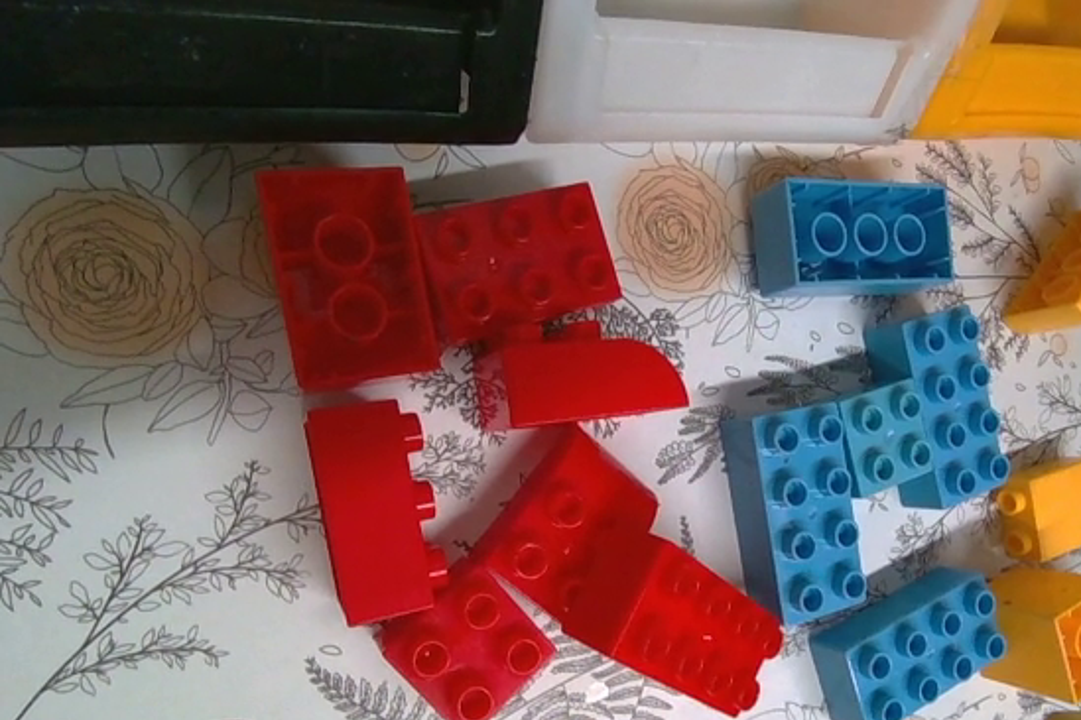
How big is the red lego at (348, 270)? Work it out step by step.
Actual span ≈ 4.7 cm
Edge pixels: (329, 170), (370, 379)
Span in pixels = √((370 - 329)² + (379 - 170)²) = 213 px
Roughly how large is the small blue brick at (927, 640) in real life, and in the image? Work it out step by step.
Actual span ≈ 6.6 cm
Edge pixels: (826, 695), (996, 604)
Span in pixels = √((996 - 826)² + (695 - 604)²) = 193 px
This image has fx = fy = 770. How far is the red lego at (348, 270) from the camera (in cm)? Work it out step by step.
Distance from the camera = focal length × actual span / span in pixels = 770 × 4.7 / 213 = 17.0 cm
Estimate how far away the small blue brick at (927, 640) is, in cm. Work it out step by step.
Distance from the camera = focal length × actual span / span in pixels = 770 × 6.6 / 193 = 26.3 cm
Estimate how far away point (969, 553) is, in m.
0.28
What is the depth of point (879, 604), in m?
0.26
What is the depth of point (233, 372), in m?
0.18
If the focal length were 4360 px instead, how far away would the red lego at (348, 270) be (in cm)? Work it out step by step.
Distance from the camera = focal length × actual span / span in pixels = 4360 × 4.7 / 213 = 96.2 cm
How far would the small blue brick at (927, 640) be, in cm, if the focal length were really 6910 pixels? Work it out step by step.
Distance from the camera = focal length × actual span / span in pixels = 6910 × 6.6 / 193 = 236.3 cm
